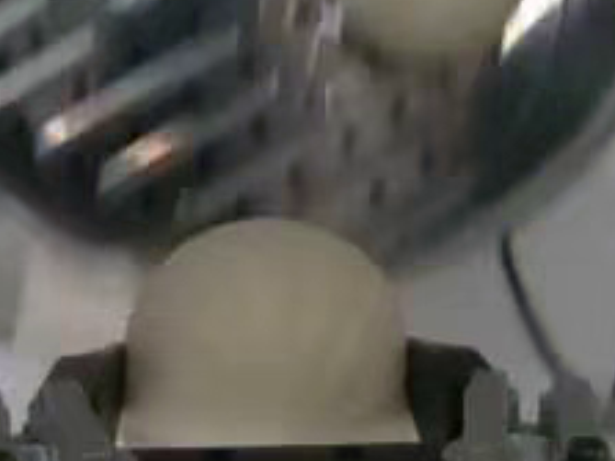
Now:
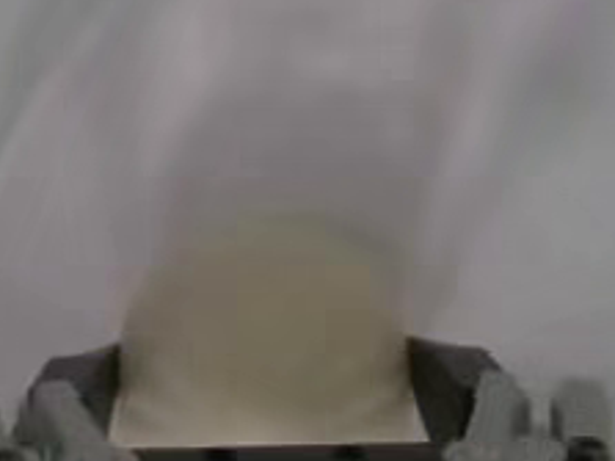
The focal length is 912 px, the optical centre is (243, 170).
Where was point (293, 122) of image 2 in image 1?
out of view
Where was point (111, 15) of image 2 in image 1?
out of view
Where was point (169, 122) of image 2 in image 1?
out of view
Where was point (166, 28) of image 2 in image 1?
out of view
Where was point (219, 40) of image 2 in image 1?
out of view
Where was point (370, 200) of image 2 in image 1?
out of view
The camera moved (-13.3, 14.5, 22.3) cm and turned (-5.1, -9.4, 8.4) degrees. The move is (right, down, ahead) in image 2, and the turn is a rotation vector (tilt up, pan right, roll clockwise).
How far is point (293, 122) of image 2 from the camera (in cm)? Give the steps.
In image 1: out of view, so can't triangulate
Estimated depth ~ 24.7 cm
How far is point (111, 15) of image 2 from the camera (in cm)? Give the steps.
In image 1: out of view, so can't triangulate
Estimated depth ~ 22.9 cm
